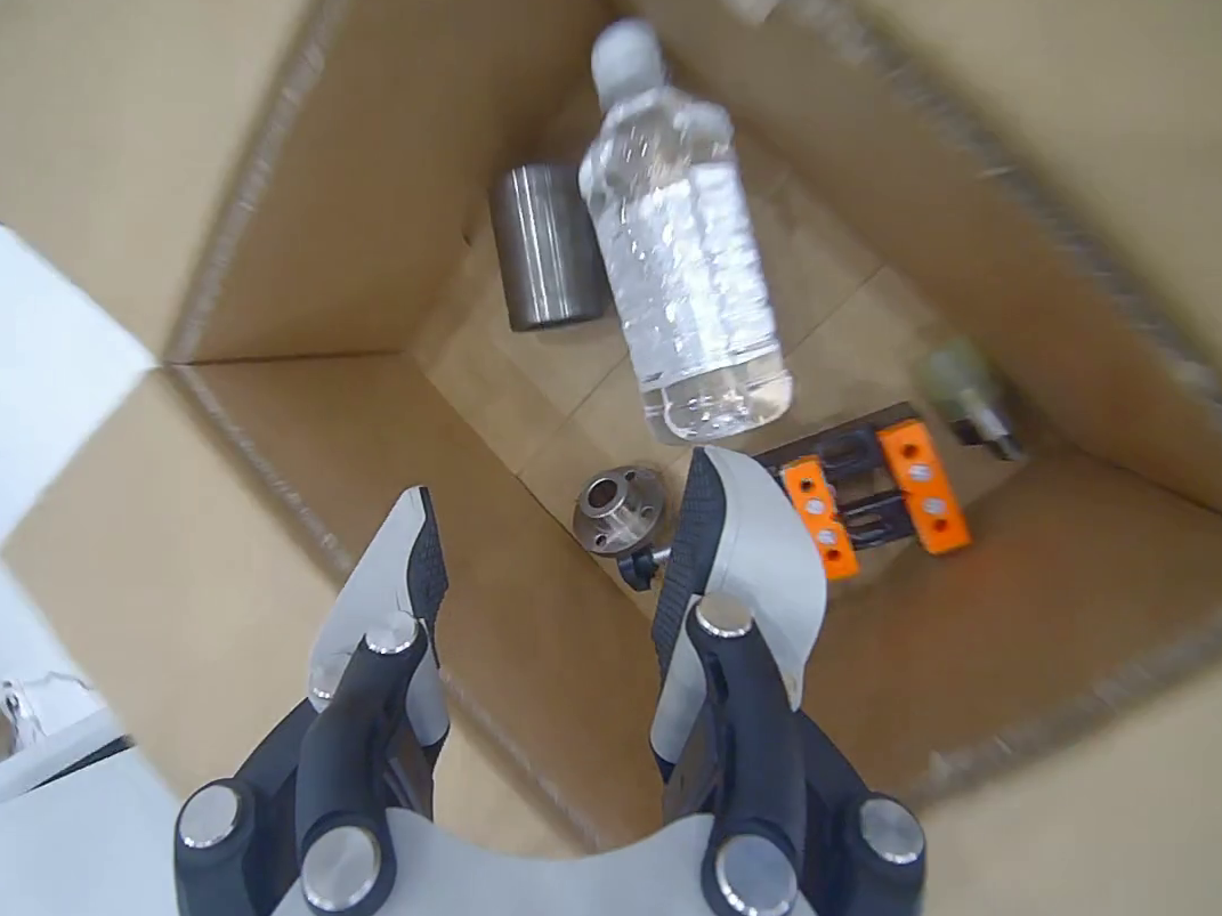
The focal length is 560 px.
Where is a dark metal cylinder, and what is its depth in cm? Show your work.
Position in the image: (544, 246)
Edge pixels: (532, 163), (563, 326)
Apparent size = √((563 − 532)² + (326 − 163)²) = 166 px
Actual size ≈ 7.7 cm
Distance = focal length × actual size / apparent size = 560 × 7.7 / 166 = 26.0 cm
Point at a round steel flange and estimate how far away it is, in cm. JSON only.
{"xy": [611, 509], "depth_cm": 29.8}
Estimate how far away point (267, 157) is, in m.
0.190
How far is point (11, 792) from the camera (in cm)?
35.2
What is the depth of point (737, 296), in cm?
23.9
